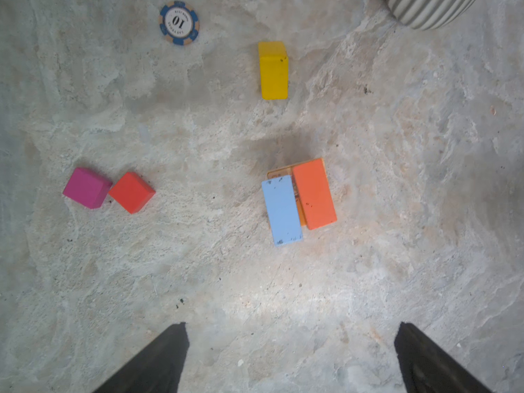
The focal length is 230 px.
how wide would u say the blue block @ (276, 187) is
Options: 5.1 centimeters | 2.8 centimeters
2.8 centimeters
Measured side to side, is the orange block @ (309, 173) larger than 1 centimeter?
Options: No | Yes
Yes
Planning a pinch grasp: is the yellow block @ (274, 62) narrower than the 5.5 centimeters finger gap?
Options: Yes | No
Yes
